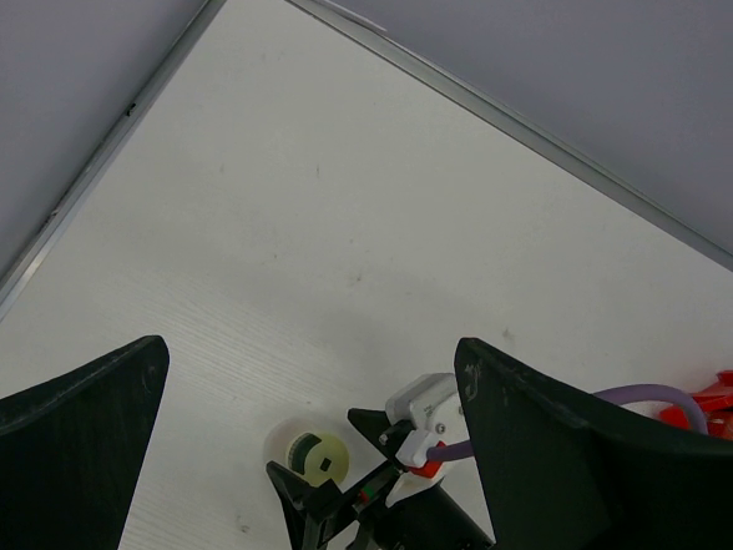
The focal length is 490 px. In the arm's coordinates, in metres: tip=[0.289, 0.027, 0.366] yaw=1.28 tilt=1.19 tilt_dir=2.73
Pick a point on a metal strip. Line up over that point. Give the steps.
Metal strip: at (8, 291)
Where the gripper would land: (223, 405)
Gap right in the picture ≈ -0.206 m
Gap up in the picture ≈ 0.100 m
Picture right, in the arm's axes = (cos(yaw), sin(yaw)) = (cos(1.28), sin(1.28)) = (0.287, 0.958)
Picture up, in the arm's axes = (-sin(yaw), cos(yaw)) = (-0.958, 0.287)
Move = gap right × picture right + gap up × picture up = -0.206 × (0.287, 0.958) + 0.100 × (-0.958, 0.287) = (-0.155, -0.169) m
New position = tip + move = (0.289, 0.027) + (-0.155, -0.169) = (0.134, -0.142) m
Length of the move = √((-0.155)² + (-0.169)²) = 0.229 m
Already lined up (within 0.02 m)? 0.229 ≥ 0.02, so no
